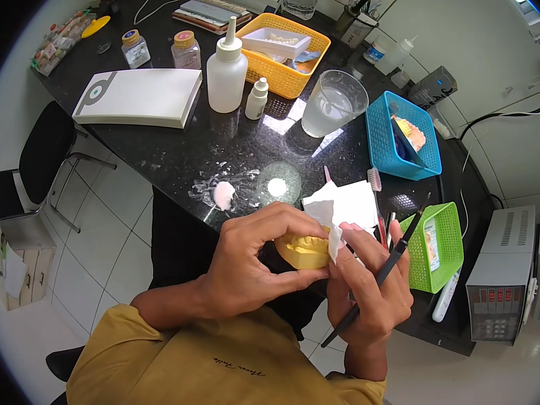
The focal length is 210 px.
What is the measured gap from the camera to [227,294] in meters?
0.16

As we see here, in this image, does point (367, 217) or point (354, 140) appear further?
point (354, 140)

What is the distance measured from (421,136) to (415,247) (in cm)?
21.6

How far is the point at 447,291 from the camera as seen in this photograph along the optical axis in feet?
1.06

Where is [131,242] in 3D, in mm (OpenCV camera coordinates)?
(-701, 187, 856)

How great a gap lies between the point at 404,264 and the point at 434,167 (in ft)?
0.80

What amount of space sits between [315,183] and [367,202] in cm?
8.4

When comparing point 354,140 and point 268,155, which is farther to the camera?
point 354,140

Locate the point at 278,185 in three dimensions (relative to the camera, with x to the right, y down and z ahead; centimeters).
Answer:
(2.8, -5.6, 70.0)

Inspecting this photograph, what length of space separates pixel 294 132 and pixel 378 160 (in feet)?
0.45

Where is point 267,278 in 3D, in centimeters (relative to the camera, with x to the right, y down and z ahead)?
(-0.3, 6.4, 16.8)

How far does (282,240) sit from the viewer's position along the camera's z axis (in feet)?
0.60

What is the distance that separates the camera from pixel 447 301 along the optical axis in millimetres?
318

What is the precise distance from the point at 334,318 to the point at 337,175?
0.20m

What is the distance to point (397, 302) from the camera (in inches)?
5.21

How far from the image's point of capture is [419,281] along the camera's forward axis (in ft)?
0.85

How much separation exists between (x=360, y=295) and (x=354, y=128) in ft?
0.91

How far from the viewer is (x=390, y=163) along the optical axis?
27.0 cm

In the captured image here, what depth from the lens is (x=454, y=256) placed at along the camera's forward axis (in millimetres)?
283

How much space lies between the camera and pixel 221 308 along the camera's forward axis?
166mm
